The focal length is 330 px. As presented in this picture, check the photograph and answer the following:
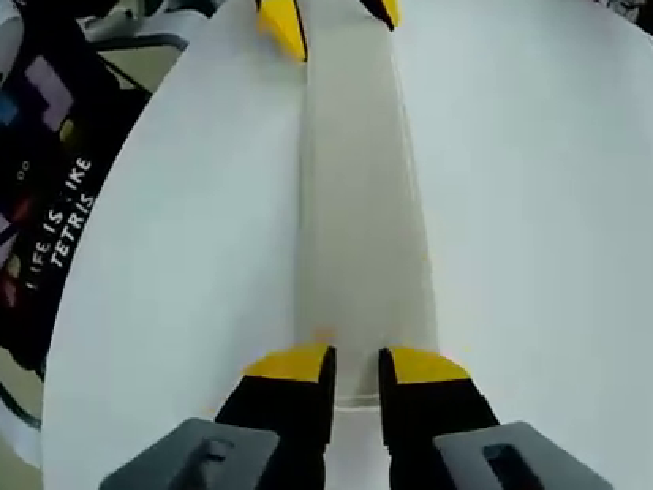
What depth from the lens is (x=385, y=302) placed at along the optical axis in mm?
140

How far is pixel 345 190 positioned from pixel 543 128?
16.7cm

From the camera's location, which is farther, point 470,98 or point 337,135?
point 470,98

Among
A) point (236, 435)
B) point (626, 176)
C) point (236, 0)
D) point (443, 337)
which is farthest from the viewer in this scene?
point (236, 0)

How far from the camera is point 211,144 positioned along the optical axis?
0.649 ft

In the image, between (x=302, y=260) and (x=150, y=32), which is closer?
(x=302, y=260)

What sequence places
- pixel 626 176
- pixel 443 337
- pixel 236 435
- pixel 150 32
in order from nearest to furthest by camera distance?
pixel 236 435 < pixel 443 337 < pixel 626 176 < pixel 150 32

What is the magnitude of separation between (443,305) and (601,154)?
0.190 meters

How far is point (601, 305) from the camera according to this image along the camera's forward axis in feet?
0.525

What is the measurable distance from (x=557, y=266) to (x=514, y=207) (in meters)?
0.047

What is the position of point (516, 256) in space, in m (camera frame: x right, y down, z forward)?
(0.110, 0.010, 0.173)

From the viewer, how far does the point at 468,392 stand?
0.079 meters

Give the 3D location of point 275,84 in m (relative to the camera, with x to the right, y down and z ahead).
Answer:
(-0.037, -0.110, 0.212)

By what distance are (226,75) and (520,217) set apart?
0.227 meters

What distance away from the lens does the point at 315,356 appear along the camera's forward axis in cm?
10.5

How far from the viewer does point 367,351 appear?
0.133 meters

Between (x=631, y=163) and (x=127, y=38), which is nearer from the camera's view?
(x=631, y=163)

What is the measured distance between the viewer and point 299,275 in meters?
0.173

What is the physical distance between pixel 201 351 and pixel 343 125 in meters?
0.145

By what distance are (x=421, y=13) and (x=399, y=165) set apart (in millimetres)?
192

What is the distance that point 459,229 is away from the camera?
17.8 cm

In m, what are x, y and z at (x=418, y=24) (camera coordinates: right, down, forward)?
(0.077, -0.189, 0.233)

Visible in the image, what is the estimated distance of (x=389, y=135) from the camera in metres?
0.168
